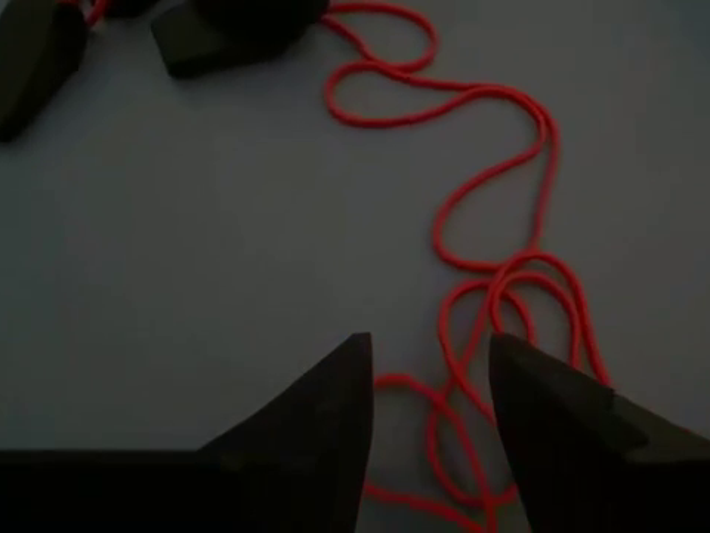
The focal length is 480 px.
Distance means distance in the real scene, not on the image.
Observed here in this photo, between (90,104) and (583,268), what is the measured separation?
18.3 centimetres

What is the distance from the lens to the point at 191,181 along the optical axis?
0.166 m

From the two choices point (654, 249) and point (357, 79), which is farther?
point (357, 79)

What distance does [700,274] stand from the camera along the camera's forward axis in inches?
5.63

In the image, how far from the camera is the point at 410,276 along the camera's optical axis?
14.7 cm

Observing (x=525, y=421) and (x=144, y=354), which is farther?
(x=144, y=354)

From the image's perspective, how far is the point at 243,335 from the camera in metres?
0.141

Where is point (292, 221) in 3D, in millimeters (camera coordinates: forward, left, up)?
(157, 20, 15)

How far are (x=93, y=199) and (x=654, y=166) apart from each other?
19.2cm

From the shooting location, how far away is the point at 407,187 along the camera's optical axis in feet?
0.530

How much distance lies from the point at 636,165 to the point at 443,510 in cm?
13.2

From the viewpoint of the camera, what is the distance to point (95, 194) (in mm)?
165

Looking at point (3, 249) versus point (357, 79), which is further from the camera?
point (357, 79)

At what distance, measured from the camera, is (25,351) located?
0.465ft

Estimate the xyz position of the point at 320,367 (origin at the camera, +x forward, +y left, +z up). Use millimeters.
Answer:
(85, 6, -18)

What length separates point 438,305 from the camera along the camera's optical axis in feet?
0.467

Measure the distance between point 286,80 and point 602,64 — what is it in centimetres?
12.5
